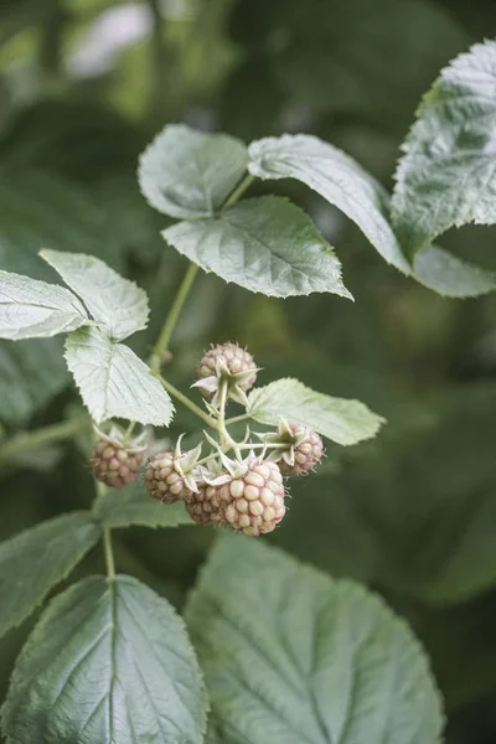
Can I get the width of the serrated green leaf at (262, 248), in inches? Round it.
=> 1
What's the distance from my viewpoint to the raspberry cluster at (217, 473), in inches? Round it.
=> 11
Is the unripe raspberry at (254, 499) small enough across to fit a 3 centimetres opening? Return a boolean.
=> True
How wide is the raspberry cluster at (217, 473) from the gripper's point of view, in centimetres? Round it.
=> 5
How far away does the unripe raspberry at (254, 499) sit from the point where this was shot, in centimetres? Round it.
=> 28
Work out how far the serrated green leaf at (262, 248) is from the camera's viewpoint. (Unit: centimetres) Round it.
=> 32
